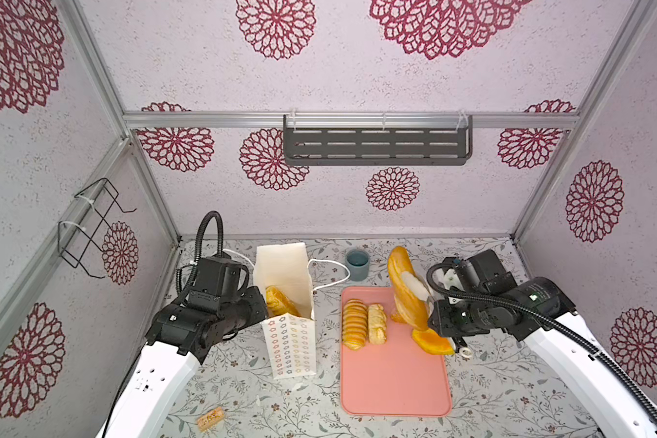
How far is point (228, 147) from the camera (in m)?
1.027
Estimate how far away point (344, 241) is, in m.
1.244
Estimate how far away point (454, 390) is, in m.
0.899
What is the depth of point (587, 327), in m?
0.467
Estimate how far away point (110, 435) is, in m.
0.408
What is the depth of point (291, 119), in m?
0.934
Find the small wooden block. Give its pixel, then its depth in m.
(216, 415), 0.846 m
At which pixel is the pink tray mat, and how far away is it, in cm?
(394, 376), 89.7 cm
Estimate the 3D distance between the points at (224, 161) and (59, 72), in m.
0.406
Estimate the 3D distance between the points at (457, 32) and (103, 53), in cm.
81.2
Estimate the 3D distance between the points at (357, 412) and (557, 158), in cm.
89.6
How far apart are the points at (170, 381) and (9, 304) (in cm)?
38.9
